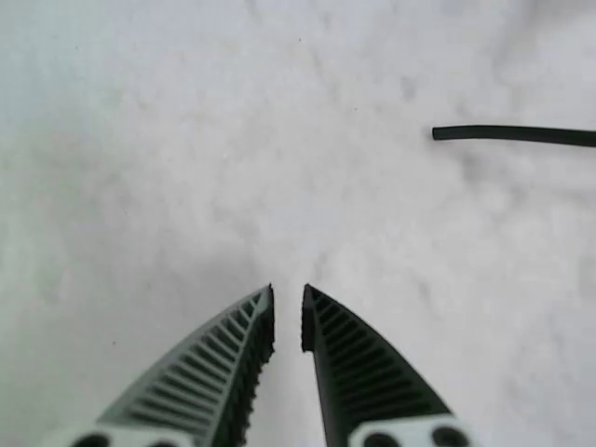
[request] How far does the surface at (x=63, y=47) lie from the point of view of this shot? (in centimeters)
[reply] 15.3 cm.
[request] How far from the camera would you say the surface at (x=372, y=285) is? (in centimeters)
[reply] 13.7 cm.
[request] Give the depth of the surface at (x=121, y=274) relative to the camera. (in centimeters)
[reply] 14.9 cm.
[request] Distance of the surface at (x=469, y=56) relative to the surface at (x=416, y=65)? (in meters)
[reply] 0.016 m.
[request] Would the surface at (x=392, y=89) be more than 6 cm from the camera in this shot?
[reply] Yes.
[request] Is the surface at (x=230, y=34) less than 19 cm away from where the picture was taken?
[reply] Yes.
